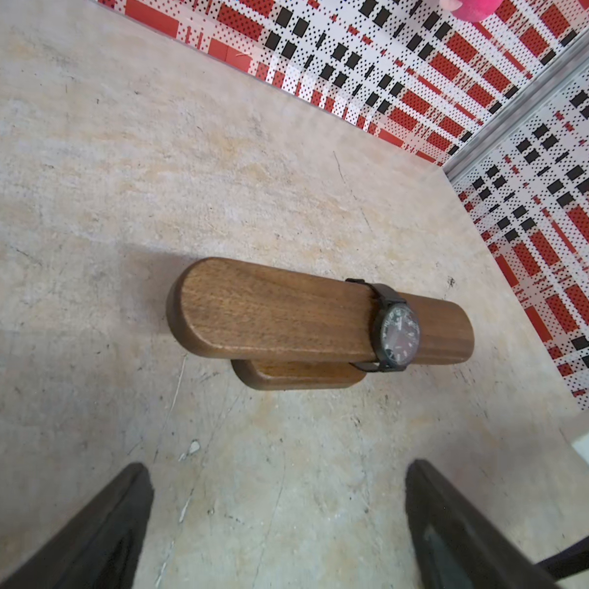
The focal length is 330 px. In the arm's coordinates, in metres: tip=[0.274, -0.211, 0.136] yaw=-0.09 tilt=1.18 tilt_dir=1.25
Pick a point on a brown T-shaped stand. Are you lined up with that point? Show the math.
Brown T-shaped stand: at (270, 315)
Spot straight below the gripper: (162, 517)
Offset right in the image ≈ 0.019 m
Offset up in the image ≈ 0.081 m
Image right, in the arm's axes = (cos(yaw), sin(yaw)) = (cos(-0.09), sin(-0.09)) = (0.996, -0.090)
Image up, in the arm's axes = (-sin(yaw), cos(yaw)) = (0.090, 0.996)
Move = offset right × image right + offset up × image up = 0.019 × (0.996, -0.090) + 0.081 × (0.090, 0.996) = (0.026, 0.079) m
Target = tip + move = (0.274, -0.211) + (0.026, 0.079) = (0.300, -0.132) m
Distance to move = √(0.026² + 0.079²) = 0.083 m
Lined up (within 0.02 m)? 0.083 ≥ 0.02, so no
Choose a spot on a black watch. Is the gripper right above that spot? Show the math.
Black watch: at (397, 332)
Spot straight below the gripper: (162, 517)
Offset right in the image ≈ 0.113 m
Offset up in the image ≈ 0.097 m
Image right, in the arm's axes = (cos(yaw), sin(yaw)) = (cos(-0.09), sin(-0.09)) = (0.996, -0.090)
Image up, in the arm's axes = (-sin(yaw), cos(yaw)) = (0.090, 0.996)
Move = offset right × image right + offset up × image up = 0.113 × (0.996, -0.090) + 0.097 × (0.090, 0.996) = (0.121, 0.086) m
Target = tip + move = (0.274, -0.211) + (0.121, 0.086) = (0.395, -0.125) m
Distance to move = √(0.121² + 0.086²) = 0.148 m
Lined up (within 0.02 m)? 0.148 ≥ 0.02, so no
